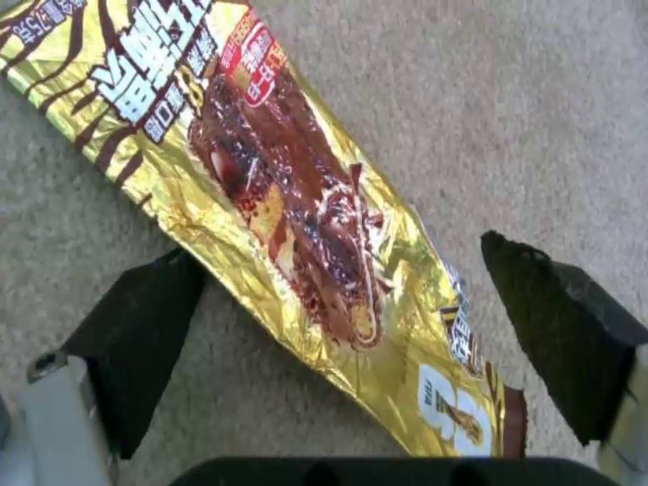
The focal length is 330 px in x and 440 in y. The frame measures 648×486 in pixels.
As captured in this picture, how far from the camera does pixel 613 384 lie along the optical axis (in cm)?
7.3

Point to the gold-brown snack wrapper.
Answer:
[283,202]

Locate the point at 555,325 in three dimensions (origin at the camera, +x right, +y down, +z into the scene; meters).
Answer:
(0.063, 0.016, 0.089)

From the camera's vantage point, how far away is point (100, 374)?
68 millimetres

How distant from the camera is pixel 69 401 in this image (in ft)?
0.201

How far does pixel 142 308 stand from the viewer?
0.080 m

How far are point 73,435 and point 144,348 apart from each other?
0.074 ft

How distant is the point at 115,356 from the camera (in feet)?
0.229

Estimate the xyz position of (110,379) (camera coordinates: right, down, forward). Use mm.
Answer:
(-45, 21, 69)

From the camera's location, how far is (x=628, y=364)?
0.071m

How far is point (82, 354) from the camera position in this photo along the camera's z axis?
6.8 centimetres

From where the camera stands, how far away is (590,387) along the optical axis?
3.08 inches
